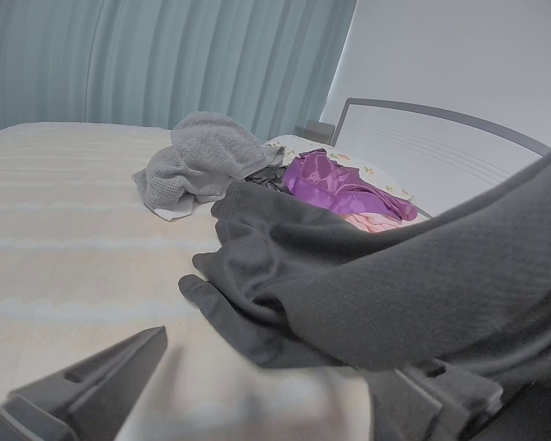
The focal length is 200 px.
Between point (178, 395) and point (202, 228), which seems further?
point (202, 228)

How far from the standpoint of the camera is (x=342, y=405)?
0.097m

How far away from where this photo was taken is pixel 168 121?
117.9 centimetres

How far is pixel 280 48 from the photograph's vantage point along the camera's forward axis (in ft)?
3.827

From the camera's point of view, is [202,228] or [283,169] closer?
[202,228]

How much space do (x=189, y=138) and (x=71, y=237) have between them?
0.632ft

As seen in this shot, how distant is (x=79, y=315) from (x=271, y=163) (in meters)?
0.378

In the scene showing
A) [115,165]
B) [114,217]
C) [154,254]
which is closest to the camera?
[154,254]

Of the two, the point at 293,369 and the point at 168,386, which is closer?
the point at 168,386

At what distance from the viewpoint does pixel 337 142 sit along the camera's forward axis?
4.118 ft

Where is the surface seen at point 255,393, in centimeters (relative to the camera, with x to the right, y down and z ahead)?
(-1.0, 10.1, 9.3)

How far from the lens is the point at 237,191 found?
0.235 m

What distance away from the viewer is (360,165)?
71.6 centimetres

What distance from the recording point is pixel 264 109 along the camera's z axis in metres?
1.385

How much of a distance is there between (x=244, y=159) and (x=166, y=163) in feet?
0.474

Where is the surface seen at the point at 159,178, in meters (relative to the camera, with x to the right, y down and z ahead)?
(-0.132, -0.050, 0.206)

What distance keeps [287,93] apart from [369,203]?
139.4cm

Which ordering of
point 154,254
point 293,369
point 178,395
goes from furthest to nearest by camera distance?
point 154,254, point 293,369, point 178,395

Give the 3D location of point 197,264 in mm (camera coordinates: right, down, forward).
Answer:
(-67, 37, 161)

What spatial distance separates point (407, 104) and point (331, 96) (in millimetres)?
736

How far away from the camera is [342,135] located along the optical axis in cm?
122.4

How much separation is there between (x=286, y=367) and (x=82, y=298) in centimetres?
15.2

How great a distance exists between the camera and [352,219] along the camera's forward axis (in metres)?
0.334
